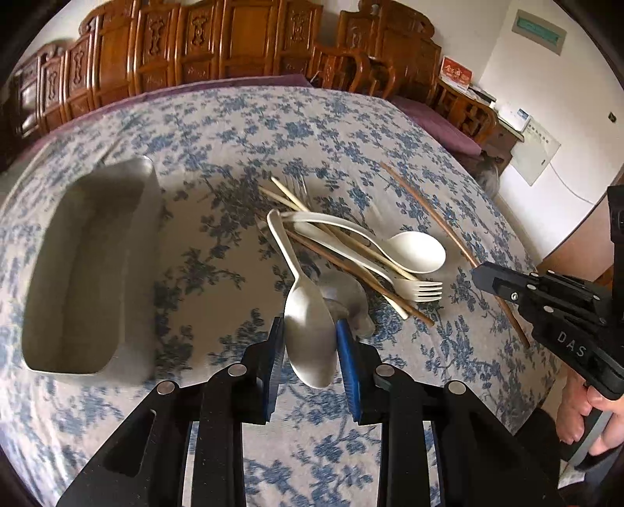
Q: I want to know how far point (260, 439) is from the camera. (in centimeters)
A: It's roughly 12.9 cm from the lens.
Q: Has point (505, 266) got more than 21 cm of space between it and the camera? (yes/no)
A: Yes
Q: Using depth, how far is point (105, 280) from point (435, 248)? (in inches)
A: ~12.9 in
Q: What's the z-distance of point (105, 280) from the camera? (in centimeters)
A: About 16.2 cm from the camera.
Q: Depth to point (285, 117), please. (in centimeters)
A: Its depth is about 37.6 cm.
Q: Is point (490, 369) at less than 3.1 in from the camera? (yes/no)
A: No
